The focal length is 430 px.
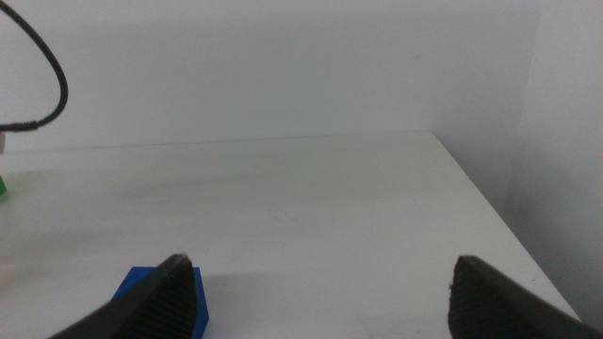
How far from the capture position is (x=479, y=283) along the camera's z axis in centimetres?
10.1

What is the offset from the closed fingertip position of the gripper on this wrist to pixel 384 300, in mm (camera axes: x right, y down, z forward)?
(60, 75, 225)

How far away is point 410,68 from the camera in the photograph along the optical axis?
0.625 m

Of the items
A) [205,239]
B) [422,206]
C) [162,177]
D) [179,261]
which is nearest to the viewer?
[179,261]

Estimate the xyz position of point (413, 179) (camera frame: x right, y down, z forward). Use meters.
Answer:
(0.138, 0.013, 0.527)

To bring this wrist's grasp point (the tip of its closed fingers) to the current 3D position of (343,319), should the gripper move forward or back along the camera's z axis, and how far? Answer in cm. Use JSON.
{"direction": "forward", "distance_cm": 20.9}

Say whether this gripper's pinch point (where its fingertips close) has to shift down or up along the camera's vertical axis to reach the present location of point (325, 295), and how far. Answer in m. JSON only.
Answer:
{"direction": "down", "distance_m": 0.073}

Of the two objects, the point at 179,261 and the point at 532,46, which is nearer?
the point at 179,261

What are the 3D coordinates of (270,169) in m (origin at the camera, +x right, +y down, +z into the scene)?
(-0.041, 0.002, 0.566)

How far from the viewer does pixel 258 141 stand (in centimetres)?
65.6

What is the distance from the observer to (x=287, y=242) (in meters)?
0.422

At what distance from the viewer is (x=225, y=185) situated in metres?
0.530

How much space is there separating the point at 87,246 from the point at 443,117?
51.8 centimetres

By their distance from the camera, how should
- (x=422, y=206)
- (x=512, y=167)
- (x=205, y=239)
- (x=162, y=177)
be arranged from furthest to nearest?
(x=512, y=167) → (x=162, y=177) → (x=422, y=206) → (x=205, y=239)

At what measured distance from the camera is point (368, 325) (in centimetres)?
32.1

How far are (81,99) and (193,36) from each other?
0.194m

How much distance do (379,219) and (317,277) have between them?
0.362 ft

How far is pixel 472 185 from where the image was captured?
1.665ft

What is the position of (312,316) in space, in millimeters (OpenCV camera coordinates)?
(8, 115, 333)

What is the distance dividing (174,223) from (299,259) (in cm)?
14.9

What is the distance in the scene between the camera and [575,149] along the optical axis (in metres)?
0.537

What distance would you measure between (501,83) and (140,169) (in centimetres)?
53.6

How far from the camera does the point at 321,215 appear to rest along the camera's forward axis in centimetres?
46.3

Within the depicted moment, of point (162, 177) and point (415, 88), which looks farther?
point (415, 88)

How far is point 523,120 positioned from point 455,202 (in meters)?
0.273

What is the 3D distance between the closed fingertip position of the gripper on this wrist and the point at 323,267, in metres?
0.272
